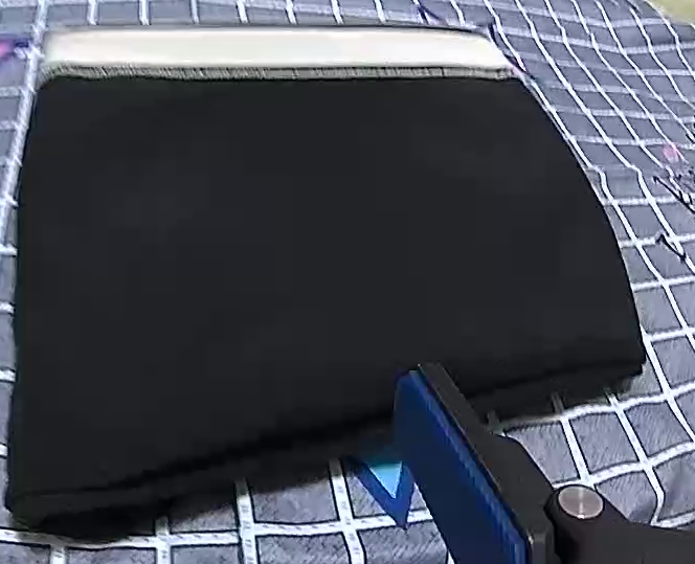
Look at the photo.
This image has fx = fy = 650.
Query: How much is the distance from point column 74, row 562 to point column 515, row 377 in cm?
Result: 20.5 centimetres
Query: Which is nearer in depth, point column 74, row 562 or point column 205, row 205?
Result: point column 74, row 562
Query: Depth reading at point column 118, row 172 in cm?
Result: 30.7 centimetres
